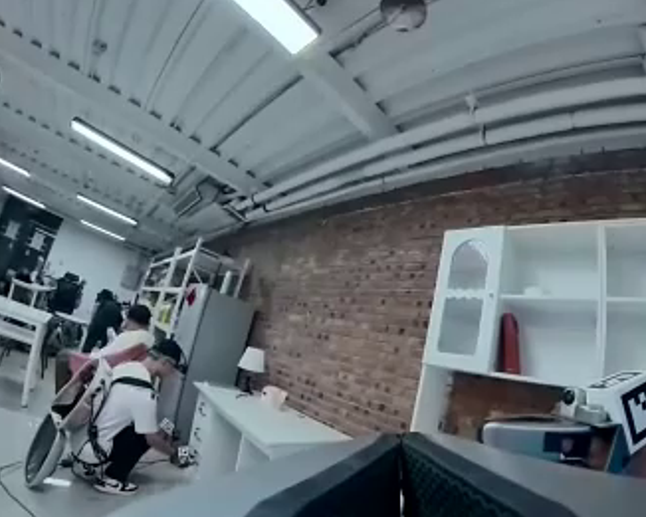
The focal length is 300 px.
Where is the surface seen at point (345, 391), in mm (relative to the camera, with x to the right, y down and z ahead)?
(122, 856, 1832)

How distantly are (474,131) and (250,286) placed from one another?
265.8 centimetres

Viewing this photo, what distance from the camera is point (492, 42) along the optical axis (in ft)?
4.240

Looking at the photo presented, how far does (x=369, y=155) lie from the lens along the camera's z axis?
77.66 inches

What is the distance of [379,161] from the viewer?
6.786ft

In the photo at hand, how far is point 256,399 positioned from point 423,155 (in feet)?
6.865

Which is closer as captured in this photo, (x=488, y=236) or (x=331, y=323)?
(x=488, y=236)

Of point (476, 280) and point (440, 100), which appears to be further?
point (440, 100)

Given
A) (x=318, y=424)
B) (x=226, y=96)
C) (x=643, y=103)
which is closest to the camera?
(x=643, y=103)

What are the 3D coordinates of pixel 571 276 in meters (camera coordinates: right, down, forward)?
(1.076, 0.055, 1.024)

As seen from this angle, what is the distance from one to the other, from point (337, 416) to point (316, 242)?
1.512 metres

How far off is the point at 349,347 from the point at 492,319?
111.3cm

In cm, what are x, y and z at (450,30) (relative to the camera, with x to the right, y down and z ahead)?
(60.7, -126.1, 134.1)

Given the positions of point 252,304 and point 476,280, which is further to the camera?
point 252,304

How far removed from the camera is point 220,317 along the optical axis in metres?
2.736

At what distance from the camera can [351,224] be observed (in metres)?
2.481

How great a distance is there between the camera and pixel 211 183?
3.899m

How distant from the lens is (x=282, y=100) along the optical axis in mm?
2288

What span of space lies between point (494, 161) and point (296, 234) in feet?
6.460

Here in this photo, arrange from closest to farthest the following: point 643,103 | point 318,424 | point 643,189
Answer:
point 643,103 → point 643,189 → point 318,424

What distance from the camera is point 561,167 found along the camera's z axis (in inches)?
52.62

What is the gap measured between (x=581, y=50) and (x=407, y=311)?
5.940 ft

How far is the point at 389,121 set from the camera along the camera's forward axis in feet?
6.902
